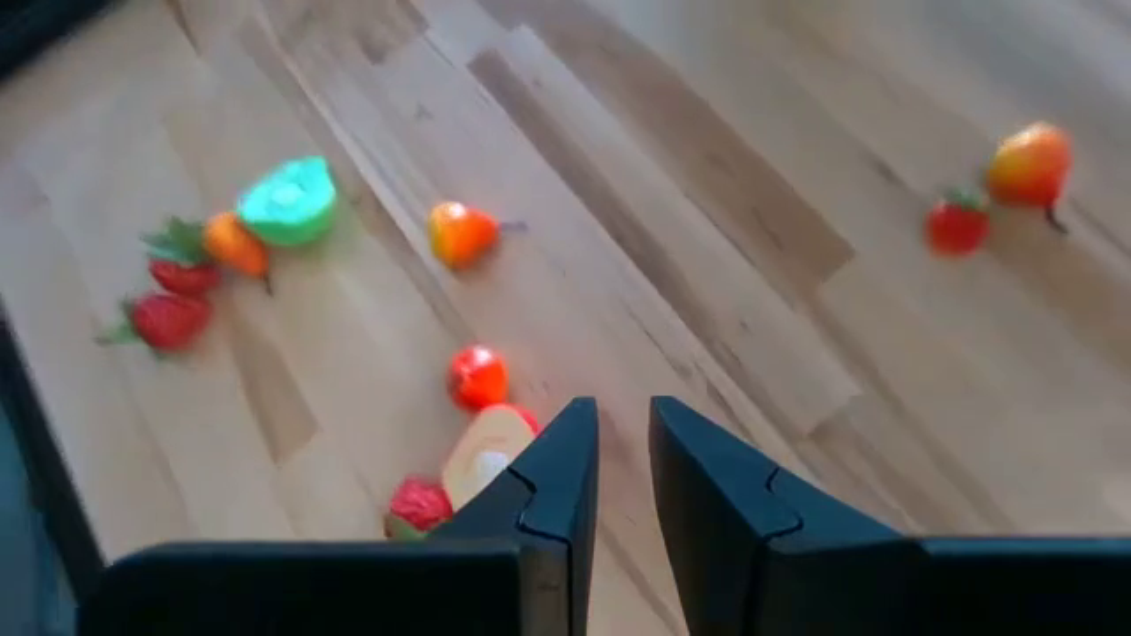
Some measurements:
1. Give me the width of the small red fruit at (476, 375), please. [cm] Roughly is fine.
Looks like 3 cm.
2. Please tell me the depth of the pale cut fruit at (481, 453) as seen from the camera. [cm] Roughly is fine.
25 cm from the camera.
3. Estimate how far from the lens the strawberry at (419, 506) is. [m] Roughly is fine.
It's 0.25 m away.
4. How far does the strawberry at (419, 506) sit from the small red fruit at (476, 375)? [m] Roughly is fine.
That's roughly 0.06 m.
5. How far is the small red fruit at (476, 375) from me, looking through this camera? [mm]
Depth: 266 mm.
